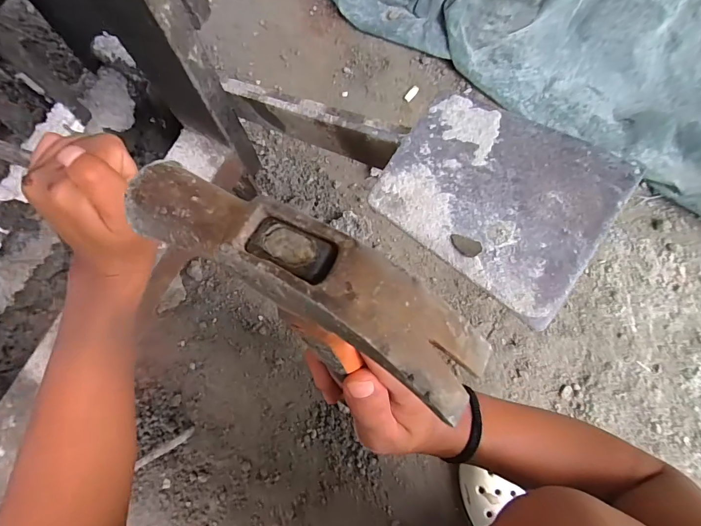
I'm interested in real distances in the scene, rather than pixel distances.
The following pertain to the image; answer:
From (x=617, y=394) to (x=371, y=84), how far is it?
1.983 feet

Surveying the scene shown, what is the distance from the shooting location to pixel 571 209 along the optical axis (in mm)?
268

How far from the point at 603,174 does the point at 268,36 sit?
61.7 cm

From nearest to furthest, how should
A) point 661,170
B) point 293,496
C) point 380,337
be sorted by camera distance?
point 380,337 → point 293,496 → point 661,170

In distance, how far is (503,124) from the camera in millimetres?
289

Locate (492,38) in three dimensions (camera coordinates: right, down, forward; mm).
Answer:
(226, -358, 637)

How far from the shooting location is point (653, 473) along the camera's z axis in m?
0.30

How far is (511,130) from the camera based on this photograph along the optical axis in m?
0.29

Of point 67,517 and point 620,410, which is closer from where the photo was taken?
point 67,517

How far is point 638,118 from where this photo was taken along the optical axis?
0.62 meters

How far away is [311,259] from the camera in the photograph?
10.0 centimetres

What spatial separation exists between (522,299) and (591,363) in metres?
0.41

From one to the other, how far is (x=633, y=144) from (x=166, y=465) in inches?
32.38

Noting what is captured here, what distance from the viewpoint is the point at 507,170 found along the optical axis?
28.0cm

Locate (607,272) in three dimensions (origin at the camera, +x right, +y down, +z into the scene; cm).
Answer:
(38.3, 1.5, 59.1)

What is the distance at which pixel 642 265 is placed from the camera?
59.2 cm

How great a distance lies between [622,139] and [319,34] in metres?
0.52

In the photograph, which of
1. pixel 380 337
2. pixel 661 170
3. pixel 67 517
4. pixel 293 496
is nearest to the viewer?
pixel 380 337

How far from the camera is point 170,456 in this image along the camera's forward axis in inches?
20.73

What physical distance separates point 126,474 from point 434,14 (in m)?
0.74

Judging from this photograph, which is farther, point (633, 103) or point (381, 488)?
point (633, 103)

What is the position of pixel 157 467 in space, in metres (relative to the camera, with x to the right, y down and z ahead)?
(-0.265, 0.281, 0.527)

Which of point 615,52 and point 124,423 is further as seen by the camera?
point 615,52
